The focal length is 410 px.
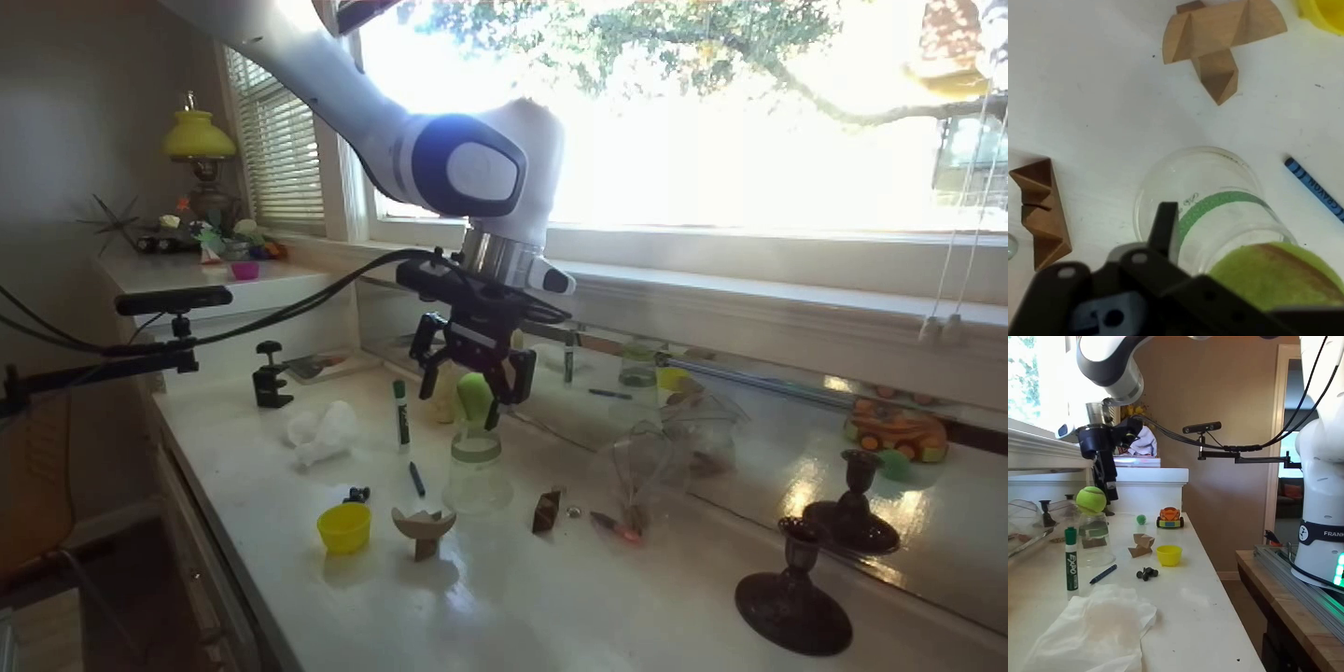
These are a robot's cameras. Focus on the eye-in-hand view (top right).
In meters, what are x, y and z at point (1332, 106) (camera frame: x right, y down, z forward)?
(0.114, -0.045, 0.289)

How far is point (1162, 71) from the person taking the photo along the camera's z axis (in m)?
0.264

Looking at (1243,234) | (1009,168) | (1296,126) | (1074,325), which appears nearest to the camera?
(1074,325)

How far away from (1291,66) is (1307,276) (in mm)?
182

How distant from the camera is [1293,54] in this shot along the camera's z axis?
0.908 ft

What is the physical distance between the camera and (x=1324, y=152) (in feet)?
0.970

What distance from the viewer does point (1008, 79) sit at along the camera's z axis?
0.820 feet

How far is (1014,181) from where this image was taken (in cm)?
25.0

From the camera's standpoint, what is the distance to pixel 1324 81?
28.4 centimetres

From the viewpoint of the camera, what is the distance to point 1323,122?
11.44 inches

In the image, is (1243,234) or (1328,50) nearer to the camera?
(1243,234)

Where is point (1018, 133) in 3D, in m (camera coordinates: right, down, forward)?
(-0.094, -0.021, 0.257)

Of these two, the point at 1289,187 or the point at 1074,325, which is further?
the point at 1289,187

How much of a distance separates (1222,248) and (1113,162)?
0.383 ft

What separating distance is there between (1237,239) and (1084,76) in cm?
14.4

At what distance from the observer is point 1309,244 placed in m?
0.309

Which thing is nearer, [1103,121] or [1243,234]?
[1243,234]

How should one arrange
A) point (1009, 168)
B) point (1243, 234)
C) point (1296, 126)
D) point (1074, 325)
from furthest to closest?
point (1296, 126)
point (1009, 168)
point (1243, 234)
point (1074, 325)

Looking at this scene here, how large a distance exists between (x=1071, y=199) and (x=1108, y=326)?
16.4 cm

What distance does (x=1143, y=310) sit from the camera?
11.7 centimetres

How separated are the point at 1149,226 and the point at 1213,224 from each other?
0.275 feet

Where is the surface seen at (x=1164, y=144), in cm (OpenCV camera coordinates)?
(-0.8, -1.6, 27.4)

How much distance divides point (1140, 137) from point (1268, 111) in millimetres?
90
